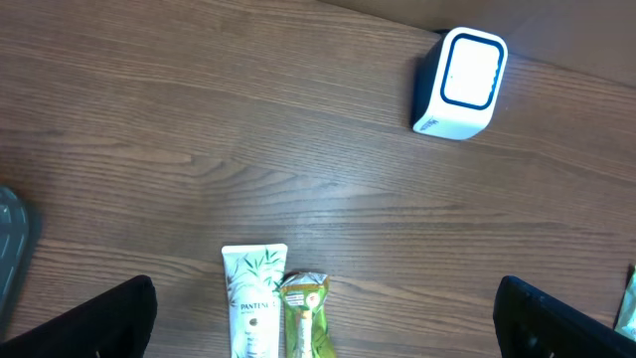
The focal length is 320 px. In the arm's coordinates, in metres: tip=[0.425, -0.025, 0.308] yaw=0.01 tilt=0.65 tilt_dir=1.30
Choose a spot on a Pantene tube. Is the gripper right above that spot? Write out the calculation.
Pantene tube: pixel (254, 262)
Where the gripper would land: (265, 247)
Error right in the picture ≈ -0.012 m
Error up in the picture ≈ -0.018 m
Picture right, in the arm's axes = (cos(yaw), sin(yaw)) = (cos(0.01), sin(0.01)) = (1.000, 0.010)
Picture up, in the arm's axes = (-sin(yaw), cos(yaw)) = (-0.010, 1.000)
Move = error right × picture right + error up × picture up = -0.012 × (1.000, 0.010) + (-0.018) × (-0.010, 1.000) = (-0.012, -0.018) m
Target = tip + move = (0.425, -0.025) + (-0.012, -0.018) = (0.413, -0.043) m
Length of the move = √((-0.012)² + (-0.018)²) = 0.022 m
Lined up (within 0.02 m)? 0.022 ≥ 0.02, so no
